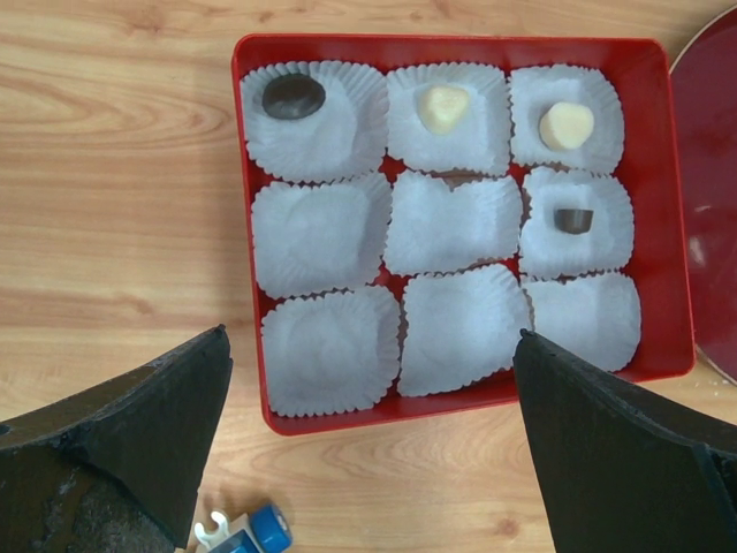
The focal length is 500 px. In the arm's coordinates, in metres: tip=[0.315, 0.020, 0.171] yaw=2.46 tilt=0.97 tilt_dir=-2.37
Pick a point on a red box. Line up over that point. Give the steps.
Red box: pixel (630, 60)
Going straight down, the gripper lands at: (328, 327)
Offset right in the image ≈ 0.182 m
Offset up in the image ≈ 0.167 m
Image right, in the arm's axes = (cos(yaw), sin(yaw)) = (cos(2.46), sin(2.46)) = (-0.777, 0.630)
Image up, in the arm's axes = (-sin(yaw), cos(yaw)) = (-0.630, -0.777)
Move = offset right · image right + offset up · image up = 0.182 · (-0.777, 0.630) + 0.167 · (-0.630, -0.777) = (-0.247, -0.015) m
Target = tip + move = (0.315, 0.020) + (-0.247, -0.015) = (0.068, 0.005) m
Distance to move = √((-0.247)² + (-0.015)²) = 0.247 m
Lined up before moving (within 0.02 m)? 0.247 ≥ 0.02, so no
